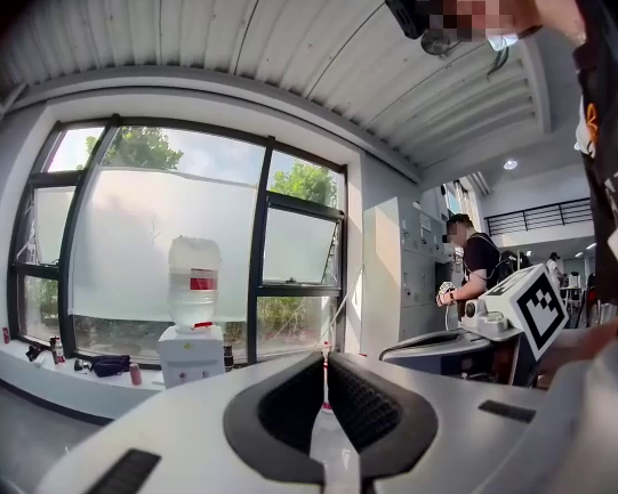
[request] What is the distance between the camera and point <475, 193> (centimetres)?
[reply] 489.2
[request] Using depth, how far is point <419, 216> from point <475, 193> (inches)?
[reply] 258.6
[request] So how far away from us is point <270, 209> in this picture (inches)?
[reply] 64.9
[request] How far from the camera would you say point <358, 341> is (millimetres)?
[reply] 1484
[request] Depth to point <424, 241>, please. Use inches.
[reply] 56.2
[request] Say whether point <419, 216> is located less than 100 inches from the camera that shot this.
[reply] yes
